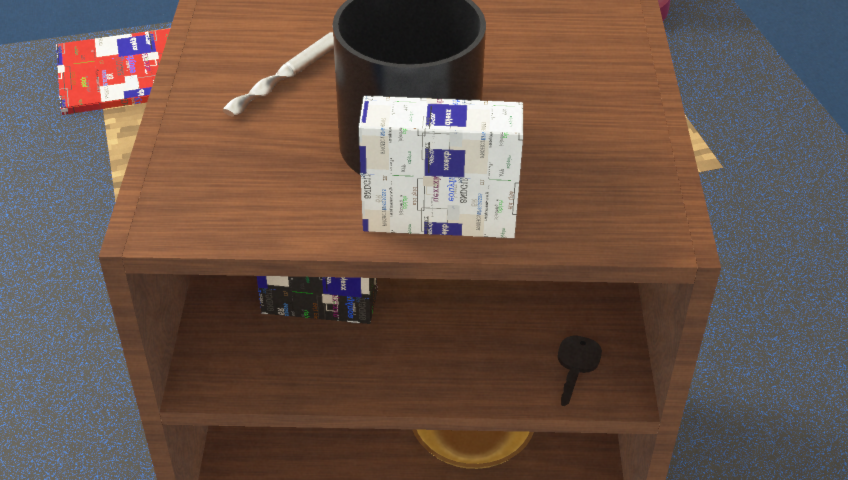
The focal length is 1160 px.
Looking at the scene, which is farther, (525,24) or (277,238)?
(525,24)

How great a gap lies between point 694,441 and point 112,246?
608 millimetres

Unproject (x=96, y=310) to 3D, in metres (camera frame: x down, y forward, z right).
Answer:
(0.070, 1.141, -0.323)

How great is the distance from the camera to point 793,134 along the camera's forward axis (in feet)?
4.434

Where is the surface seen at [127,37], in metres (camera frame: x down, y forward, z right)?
(-0.257, 1.466, -0.376)

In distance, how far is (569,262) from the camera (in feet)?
2.010

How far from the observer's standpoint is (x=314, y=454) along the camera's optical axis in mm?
844

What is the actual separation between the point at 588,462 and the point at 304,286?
257 millimetres

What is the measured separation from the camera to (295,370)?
2.393ft

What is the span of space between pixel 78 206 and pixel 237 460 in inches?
20.26

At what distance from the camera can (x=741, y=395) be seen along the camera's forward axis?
3.513 ft

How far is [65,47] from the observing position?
1449mm

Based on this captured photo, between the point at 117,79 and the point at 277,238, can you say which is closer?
the point at 277,238

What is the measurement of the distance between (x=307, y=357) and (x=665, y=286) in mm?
228

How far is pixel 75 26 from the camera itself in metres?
2.969

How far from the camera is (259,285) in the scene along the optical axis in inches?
29.31
